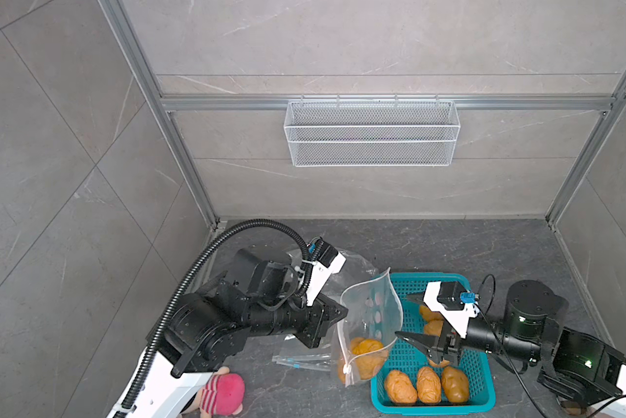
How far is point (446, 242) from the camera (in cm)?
117.0
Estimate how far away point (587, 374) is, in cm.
43.8
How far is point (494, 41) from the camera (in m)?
0.830
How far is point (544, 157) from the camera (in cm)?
107.8
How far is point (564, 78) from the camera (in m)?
0.900
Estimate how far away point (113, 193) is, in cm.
78.8
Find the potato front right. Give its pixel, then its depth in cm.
(454, 383), 82.5 cm
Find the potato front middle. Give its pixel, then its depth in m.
(428, 386), 0.815 m
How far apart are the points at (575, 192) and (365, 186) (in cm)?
68.5
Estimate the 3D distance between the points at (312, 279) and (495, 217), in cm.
93.8
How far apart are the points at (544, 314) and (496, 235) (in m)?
0.814
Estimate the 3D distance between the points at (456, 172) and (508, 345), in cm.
76.1
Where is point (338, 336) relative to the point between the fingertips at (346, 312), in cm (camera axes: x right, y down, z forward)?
-1.3, 4.1, -0.2
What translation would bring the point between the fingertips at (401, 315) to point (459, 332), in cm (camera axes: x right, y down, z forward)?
7.5, 1.1, -7.2
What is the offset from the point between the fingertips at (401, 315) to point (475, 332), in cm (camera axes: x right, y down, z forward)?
10.0, 1.2, -6.6
